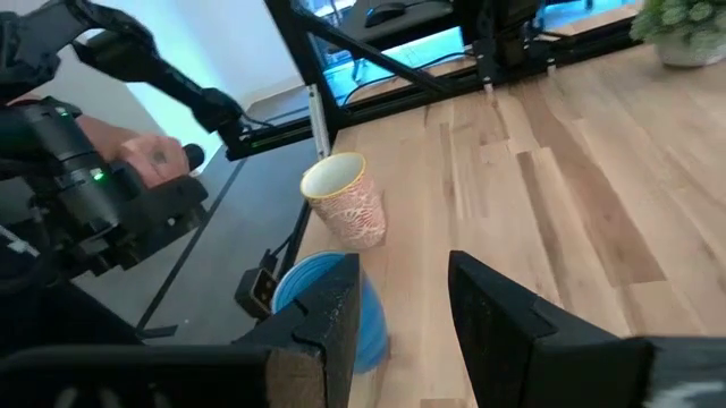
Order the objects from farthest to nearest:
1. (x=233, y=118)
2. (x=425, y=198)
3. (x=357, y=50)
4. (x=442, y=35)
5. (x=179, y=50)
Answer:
(x=179, y=50) → (x=442, y=35) → (x=233, y=118) → (x=357, y=50) → (x=425, y=198)

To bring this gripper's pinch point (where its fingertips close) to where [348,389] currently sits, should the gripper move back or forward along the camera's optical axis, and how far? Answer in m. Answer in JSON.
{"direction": "back", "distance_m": 0.025}

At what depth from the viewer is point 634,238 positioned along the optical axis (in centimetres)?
35.5

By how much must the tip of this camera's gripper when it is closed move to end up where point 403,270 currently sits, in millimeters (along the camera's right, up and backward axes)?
(29, -59, -324)

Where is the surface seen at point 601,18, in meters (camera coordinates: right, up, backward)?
(0.445, 0.358, -0.699)

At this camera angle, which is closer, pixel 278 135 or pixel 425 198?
pixel 425 198

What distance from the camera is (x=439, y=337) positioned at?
355 millimetres

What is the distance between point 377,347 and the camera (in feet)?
1.11

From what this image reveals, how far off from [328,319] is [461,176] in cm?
47.8

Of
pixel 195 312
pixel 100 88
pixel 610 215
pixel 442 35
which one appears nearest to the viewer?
pixel 610 215

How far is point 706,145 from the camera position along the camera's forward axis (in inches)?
15.94

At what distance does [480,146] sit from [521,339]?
52.3 cm

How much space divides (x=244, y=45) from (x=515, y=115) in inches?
134.35

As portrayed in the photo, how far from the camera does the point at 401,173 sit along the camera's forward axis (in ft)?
1.89

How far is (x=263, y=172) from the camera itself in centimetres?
271.4

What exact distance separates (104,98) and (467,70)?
120.20 inches

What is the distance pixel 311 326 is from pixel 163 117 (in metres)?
3.39

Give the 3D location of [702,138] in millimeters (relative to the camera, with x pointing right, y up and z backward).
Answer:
(378, 75, -413)

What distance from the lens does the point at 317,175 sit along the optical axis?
468 millimetres

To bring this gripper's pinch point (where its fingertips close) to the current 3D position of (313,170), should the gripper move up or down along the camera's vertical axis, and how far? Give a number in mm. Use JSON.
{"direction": "up", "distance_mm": 62}

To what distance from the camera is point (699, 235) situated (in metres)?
0.34

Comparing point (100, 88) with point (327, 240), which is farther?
point (100, 88)

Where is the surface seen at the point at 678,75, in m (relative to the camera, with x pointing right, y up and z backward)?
(0.432, 0.182, -0.510)

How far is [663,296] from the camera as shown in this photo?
0.31m

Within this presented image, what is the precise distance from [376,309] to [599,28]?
0.67 m

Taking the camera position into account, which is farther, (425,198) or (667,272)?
(425,198)

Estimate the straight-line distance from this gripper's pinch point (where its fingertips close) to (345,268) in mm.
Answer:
24
